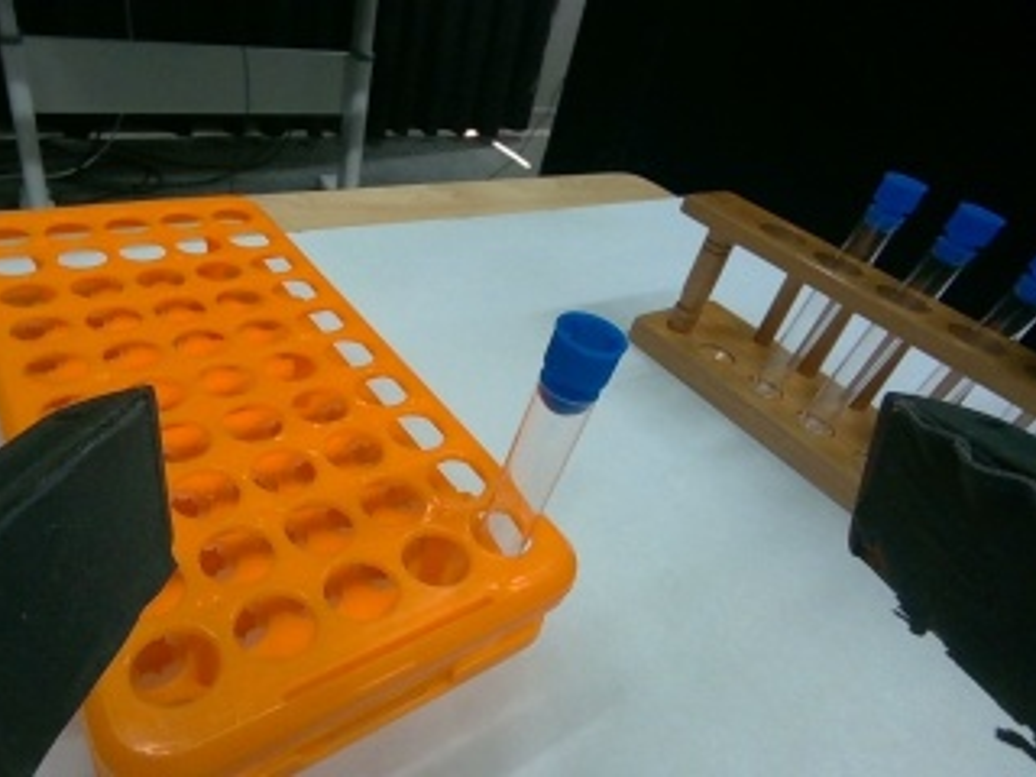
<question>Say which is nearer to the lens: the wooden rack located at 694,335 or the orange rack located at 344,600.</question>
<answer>the orange rack</answer>
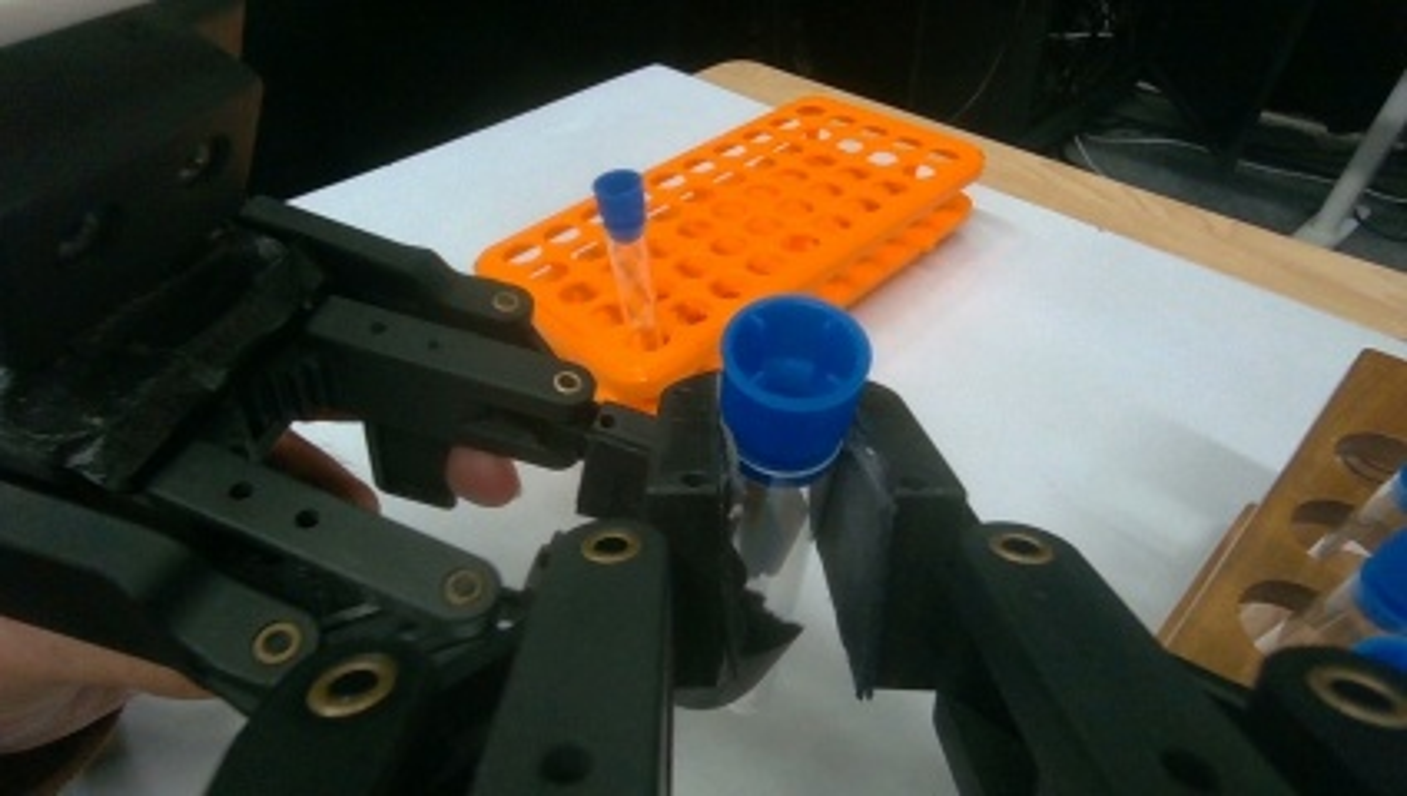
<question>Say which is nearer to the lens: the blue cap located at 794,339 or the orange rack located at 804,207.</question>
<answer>the blue cap</answer>
